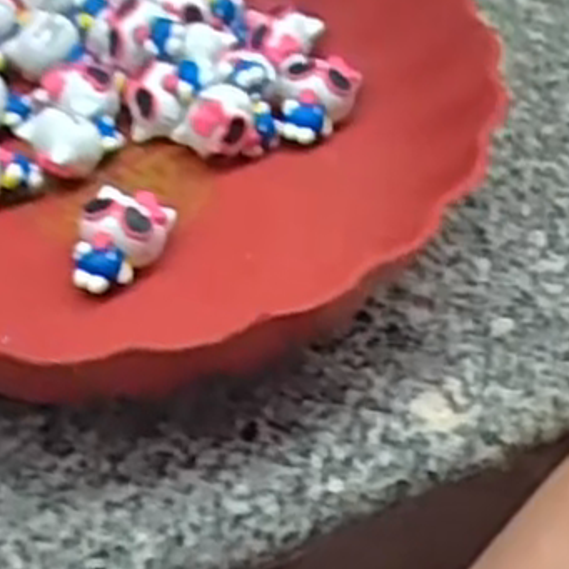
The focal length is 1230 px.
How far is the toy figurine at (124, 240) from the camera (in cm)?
37.0
